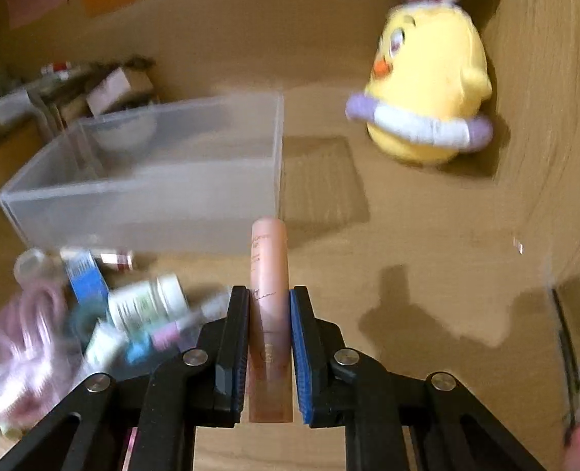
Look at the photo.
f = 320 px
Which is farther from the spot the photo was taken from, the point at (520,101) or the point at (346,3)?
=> Probably the point at (346,3).
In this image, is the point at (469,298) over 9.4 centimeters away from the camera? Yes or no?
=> yes
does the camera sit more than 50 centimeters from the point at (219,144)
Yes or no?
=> no
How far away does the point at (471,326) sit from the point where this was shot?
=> Roughly 18.0 centimeters from the viewpoint.
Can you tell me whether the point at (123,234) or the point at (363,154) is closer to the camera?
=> the point at (123,234)
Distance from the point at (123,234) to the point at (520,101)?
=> Looks like 37.7 centimeters.
